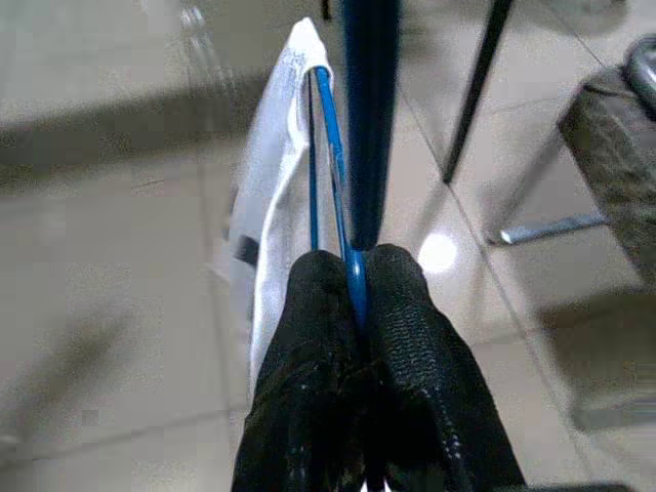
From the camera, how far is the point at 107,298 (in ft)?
2.689

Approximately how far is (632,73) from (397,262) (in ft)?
1.886

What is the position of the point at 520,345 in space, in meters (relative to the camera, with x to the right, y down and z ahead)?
(0.351, 0.191, 0.760)

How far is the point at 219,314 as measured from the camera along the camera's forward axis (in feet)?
2.637

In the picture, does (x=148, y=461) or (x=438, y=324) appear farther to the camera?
(x=148, y=461)

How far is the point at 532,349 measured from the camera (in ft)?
2.485

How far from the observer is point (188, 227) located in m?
0.880

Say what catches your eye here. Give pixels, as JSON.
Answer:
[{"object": "thin blue wire hanger", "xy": [329, 109]}]

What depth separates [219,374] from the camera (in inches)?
29.80

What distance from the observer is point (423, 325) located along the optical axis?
63 millimetres

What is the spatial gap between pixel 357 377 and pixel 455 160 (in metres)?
0.873

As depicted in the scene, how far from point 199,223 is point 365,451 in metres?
0.868

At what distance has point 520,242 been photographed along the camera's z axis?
2.779ft

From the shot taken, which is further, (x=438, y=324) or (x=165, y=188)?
(x=165, y=188)

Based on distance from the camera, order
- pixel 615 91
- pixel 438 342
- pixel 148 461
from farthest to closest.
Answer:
pixel 148 461 > pixel 615 91 > pixel 438 342

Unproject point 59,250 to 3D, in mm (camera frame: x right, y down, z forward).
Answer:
(-563, 18, 857)

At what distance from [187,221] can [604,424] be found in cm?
86.4

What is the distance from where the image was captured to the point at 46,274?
0.837 metres
